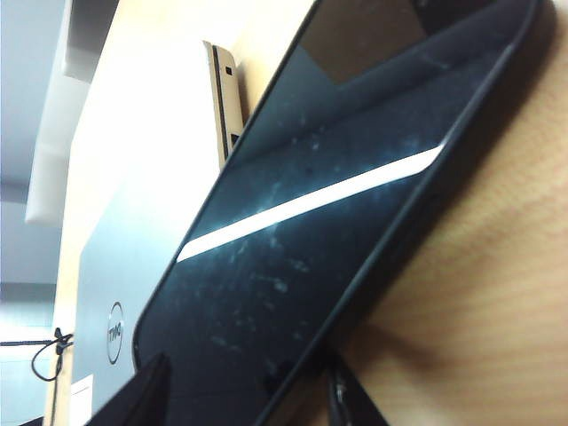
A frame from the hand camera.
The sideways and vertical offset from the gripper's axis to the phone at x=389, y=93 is 0.033 metres to the right and 0.055 metres up.
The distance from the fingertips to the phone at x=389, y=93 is 0.074 metres.
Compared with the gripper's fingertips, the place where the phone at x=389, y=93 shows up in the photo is higher.
